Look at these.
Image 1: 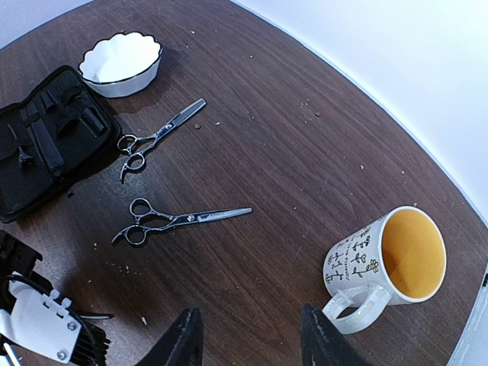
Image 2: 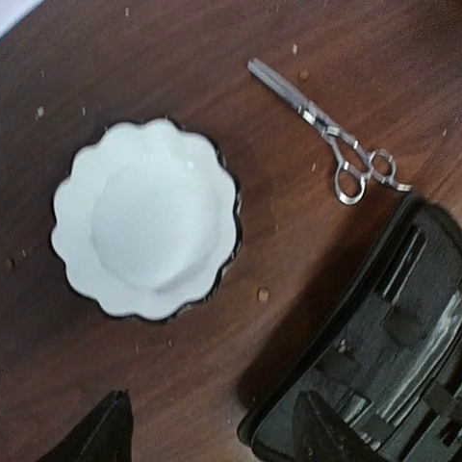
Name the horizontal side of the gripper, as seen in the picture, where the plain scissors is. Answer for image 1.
left
